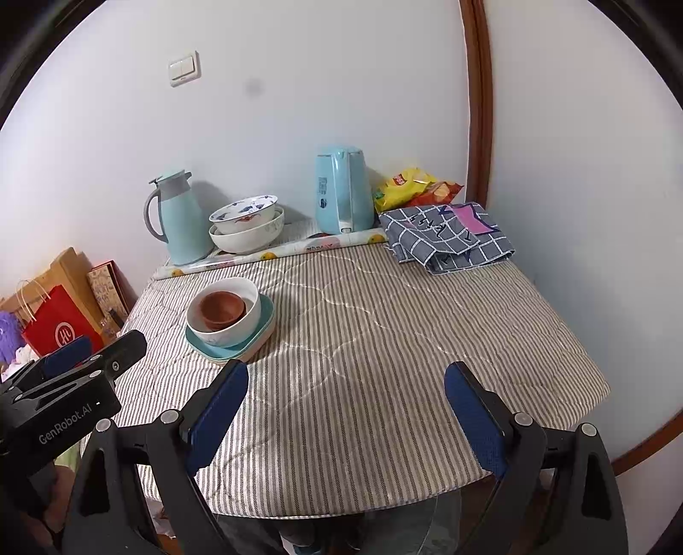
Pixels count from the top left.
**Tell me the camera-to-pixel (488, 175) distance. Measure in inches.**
26.5

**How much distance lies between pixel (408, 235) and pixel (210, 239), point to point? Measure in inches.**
20.2

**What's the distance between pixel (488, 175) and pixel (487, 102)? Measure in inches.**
9.3

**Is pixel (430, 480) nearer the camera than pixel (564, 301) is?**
Yes

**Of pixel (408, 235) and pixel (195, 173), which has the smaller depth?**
pixel (408, 235)

